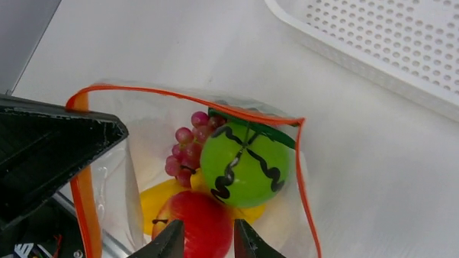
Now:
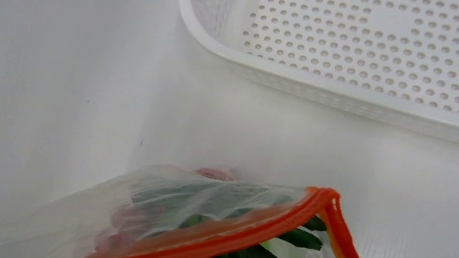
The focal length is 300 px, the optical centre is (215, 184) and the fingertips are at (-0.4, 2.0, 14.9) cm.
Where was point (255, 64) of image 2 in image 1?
[311, 33]
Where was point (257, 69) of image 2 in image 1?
[312, 37]
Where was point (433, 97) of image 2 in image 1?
[448, 82]
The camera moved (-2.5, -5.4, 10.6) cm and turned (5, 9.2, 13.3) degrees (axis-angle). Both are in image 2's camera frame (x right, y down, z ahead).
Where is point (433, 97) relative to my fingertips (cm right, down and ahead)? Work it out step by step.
Same point in image 1: (448, 82)
Lens distortion: small
Corrected for the turn = (448, 82) rotated by (-5, -9.2, -13.3) degrees = (352, 79)
Disparity in x = 352 - 433 = -81 px
Pixels from centre = 352 - 215 = 137 px
Depth = (focal length * move right - pixels from centre * move ahead) / disparity = (300 * (-2.5) - 137 * 10.6) / (-81) = (-750 - 1452.2) / (-81) = -2202.2 / (-81) = 27.2 cm
Right of the camera ≈ 20.1 cm
Down from the camera ≈ -8.0 cm
Offset = (right, down, depth) - fingertips = (20.1, -8.0, 27.2) - (-0.4, 2.0, 14.9) = (20.5, -10.0, 12.3) cm
Would closing now pinch that exact spot? no
